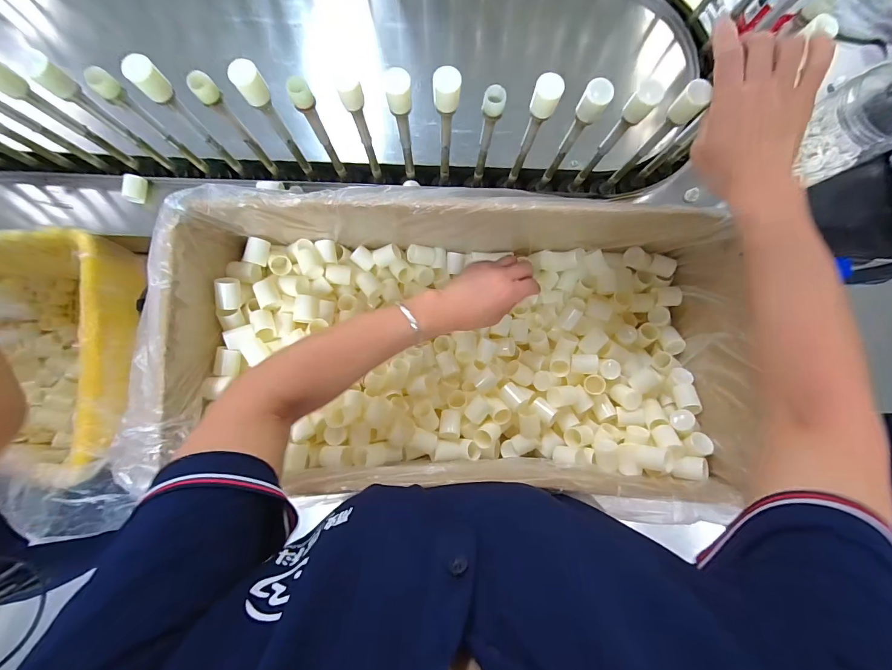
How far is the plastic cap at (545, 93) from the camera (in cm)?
38.7
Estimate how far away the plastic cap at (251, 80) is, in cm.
38.4
